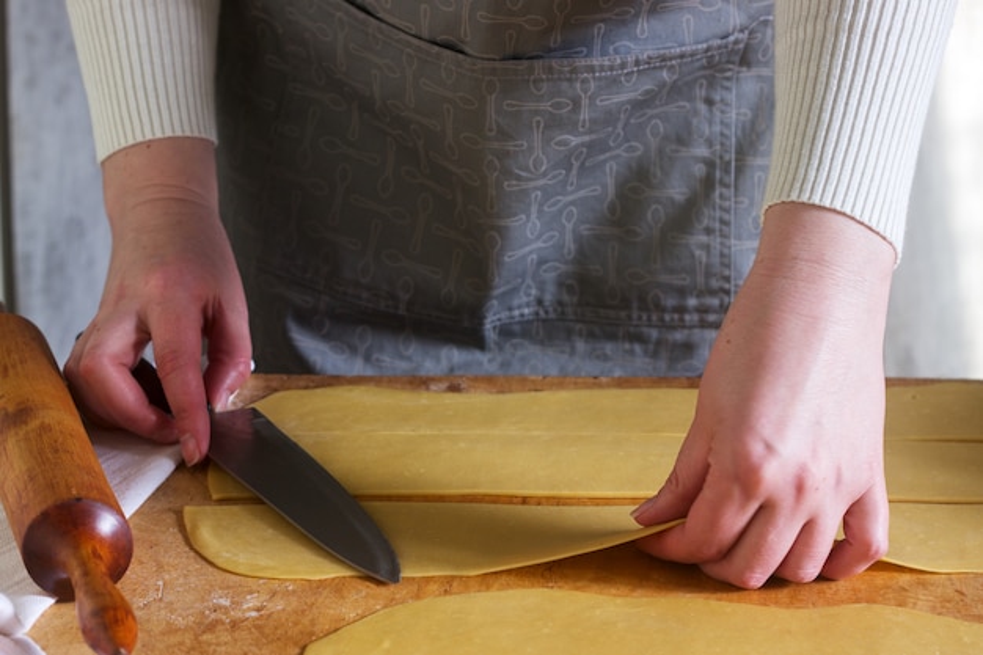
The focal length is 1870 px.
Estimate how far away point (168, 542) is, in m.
0.896
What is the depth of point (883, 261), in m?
0.838
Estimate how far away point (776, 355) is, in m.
0.808
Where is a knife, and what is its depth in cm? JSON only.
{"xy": [291, 483], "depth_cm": 92.8}
